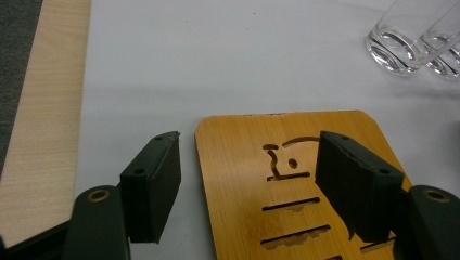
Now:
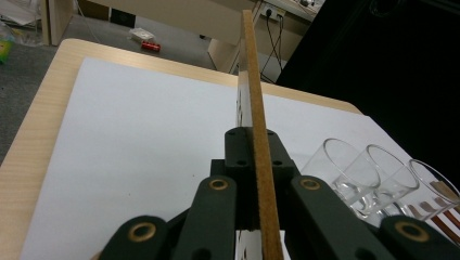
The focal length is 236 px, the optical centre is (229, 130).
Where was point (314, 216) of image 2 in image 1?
on the gripper
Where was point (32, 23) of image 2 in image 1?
out of view
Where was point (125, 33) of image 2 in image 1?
out of view
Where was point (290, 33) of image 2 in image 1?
out of view
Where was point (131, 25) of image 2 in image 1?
out of view
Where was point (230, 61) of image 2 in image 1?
out of view
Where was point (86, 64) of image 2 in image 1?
out of view
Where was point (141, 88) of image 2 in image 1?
out of view
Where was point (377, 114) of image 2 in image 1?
out of view
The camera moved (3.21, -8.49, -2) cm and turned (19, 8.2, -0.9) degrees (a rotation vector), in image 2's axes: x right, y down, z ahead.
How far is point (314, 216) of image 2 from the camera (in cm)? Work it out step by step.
In image 1: it moves with the camera, so can't triangulate
Depth by eye ≈ 5.7 cm
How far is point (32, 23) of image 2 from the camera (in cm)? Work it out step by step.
In image 1: out of view, so can't triangulate
Depth by eye ≈ 140.9 cm
